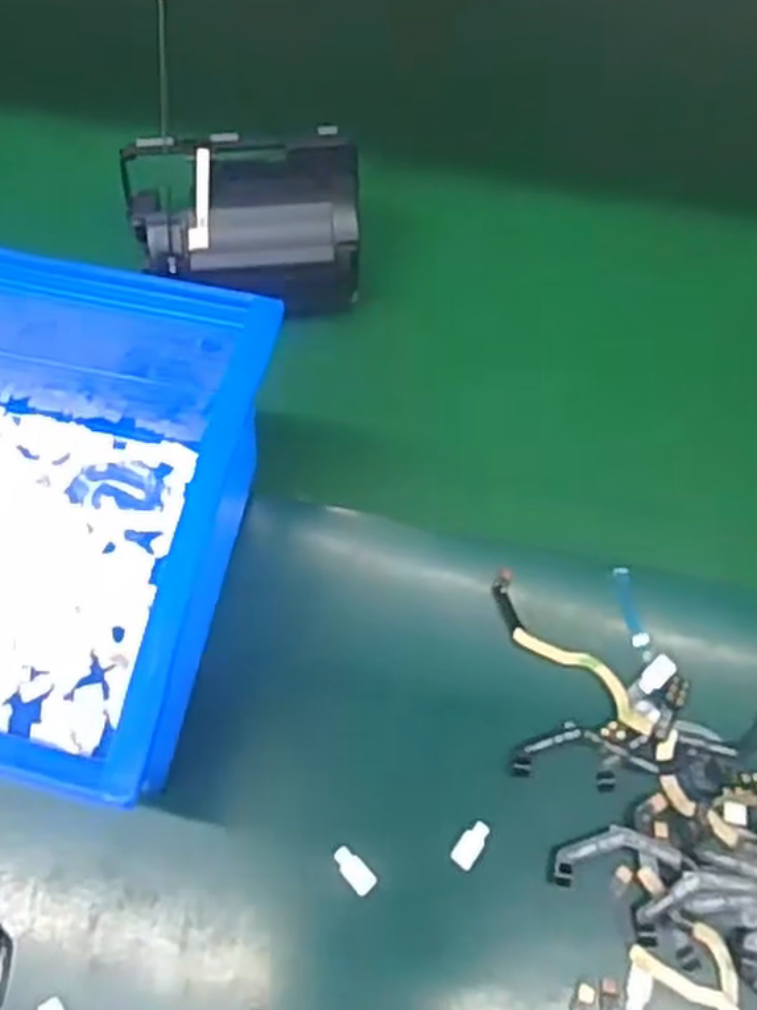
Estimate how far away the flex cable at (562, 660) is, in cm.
24.3
